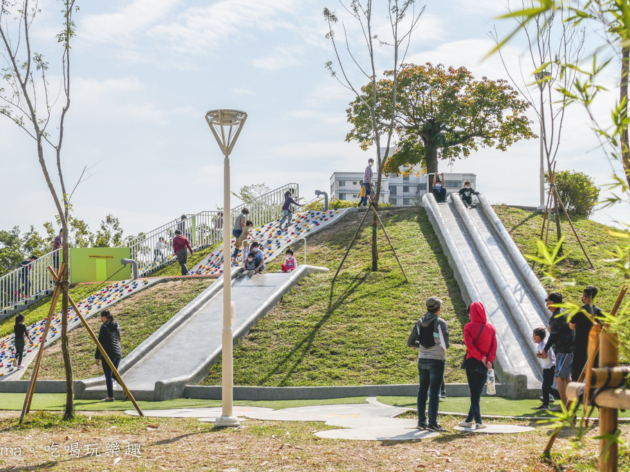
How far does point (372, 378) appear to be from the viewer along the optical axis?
11930 millimetres

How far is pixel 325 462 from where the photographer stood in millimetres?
5972

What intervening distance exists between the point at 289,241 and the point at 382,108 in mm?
13084

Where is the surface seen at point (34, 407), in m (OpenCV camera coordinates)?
(-4.95, 3.03, 10.96)

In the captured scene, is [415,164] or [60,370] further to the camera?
[415,164]

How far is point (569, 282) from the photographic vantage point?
3129mm

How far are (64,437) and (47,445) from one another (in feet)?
1.35

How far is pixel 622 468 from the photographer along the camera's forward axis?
5.47m

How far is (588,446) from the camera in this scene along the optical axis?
6.21 metres

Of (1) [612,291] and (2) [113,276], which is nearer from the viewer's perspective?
(1) [612,291]

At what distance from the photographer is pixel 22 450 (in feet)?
22.2

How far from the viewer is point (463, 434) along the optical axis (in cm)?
742

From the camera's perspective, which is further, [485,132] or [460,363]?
[485,132]

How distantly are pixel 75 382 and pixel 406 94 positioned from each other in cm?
2593

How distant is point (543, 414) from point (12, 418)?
756 cm

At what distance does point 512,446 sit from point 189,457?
3350 mm

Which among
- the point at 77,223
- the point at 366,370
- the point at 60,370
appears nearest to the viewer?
the point at 366,370

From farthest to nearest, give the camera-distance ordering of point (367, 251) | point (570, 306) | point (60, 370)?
point (367, 251) → point (60, 370) → point (570, 306)

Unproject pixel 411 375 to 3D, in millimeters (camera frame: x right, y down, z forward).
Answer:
(1831, 2662, 11967)

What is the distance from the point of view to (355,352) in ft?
43.0

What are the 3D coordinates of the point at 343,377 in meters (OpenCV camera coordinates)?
(0.54, 2.73, 12.05)

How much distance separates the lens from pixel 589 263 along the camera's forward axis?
1849cm

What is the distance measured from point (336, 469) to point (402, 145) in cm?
3194
